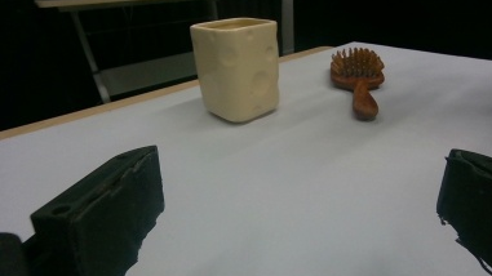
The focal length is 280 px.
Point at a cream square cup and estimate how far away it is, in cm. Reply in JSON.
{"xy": [234, 41], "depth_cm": 29.1}
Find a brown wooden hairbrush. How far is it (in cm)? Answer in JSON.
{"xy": [357, 67], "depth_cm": 44.5}
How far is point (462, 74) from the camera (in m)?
0.479
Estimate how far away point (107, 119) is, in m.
0.376
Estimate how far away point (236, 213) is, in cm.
21.5
